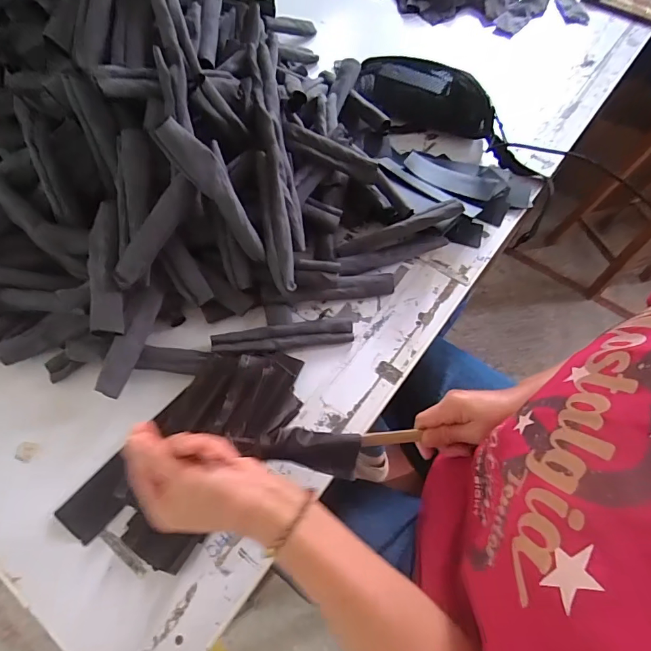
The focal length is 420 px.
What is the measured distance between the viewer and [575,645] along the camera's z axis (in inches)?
7.96

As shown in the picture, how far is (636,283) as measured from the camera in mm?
1540

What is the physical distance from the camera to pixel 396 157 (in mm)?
709

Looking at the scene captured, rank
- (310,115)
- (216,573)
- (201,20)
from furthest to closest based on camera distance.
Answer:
(310,115) → (201,20) → (216,573)

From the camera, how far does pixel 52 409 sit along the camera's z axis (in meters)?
0.52

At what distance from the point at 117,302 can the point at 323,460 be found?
0.32 metres

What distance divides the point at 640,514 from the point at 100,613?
1.578 feet

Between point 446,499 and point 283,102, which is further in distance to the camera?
point 283,102

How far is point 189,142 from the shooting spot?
46.8 cm

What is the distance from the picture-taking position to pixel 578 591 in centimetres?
21.4

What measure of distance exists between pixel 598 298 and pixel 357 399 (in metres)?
1.39

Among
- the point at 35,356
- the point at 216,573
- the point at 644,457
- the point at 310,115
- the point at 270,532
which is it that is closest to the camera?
the point at 644,457

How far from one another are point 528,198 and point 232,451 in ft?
2.09

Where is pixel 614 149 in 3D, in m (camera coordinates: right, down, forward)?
(1.035, -0.631, 1.521)

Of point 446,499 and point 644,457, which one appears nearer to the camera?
point 644,457

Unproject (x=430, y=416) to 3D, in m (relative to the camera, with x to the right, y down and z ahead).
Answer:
(0.114, 0.098, 0.458)

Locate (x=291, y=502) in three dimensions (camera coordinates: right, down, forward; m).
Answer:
(-0.029, 0.150, 0.360)

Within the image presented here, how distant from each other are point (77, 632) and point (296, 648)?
814 millimetres

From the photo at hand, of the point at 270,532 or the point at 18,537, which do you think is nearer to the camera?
the point at 270,532

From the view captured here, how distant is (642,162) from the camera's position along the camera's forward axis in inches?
50.28

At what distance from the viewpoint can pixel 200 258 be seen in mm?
579

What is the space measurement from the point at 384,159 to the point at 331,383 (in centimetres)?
38.5

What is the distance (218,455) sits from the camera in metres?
0.36
